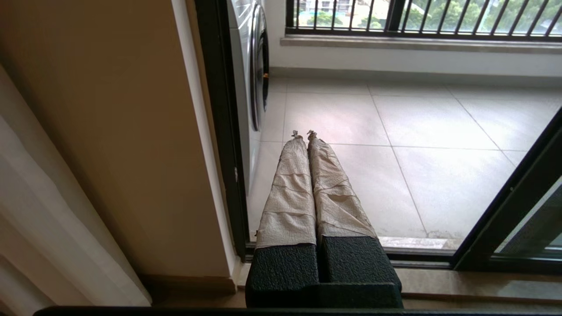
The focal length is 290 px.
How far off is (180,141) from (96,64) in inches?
7.17

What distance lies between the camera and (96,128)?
20.83 inches

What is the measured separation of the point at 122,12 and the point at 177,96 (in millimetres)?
138

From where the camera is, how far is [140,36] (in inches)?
16.19

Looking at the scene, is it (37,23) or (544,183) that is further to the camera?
(544,183)

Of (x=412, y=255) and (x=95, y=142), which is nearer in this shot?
(x=95, y=142)

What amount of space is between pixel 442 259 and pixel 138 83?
106.6 centimetres

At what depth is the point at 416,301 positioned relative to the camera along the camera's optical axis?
93.7 centimetres

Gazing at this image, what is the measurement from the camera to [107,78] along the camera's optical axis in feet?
1.505

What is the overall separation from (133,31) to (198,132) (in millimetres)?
190

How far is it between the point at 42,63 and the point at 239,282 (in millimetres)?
808

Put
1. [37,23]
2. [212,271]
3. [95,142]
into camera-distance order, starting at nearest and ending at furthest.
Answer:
[37,23] → [95,142] → [212,271]

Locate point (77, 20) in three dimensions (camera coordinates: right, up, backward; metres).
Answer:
(-0.283, 0.197, -0.398)

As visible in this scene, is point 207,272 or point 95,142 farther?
point 207,272

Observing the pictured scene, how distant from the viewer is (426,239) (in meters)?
1.083

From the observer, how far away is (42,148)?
49.3cm

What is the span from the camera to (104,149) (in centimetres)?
56.5

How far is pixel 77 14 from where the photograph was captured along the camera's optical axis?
1.288 feet

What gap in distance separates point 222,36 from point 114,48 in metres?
0.170

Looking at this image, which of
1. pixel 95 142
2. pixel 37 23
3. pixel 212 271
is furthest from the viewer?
pixel 212 271

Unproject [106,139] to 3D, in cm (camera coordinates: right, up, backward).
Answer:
(-33.5, 4.2, -54.7)

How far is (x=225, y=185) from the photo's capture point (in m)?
0.755

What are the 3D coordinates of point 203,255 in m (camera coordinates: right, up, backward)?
(-0.226, -0.278, -0.840)
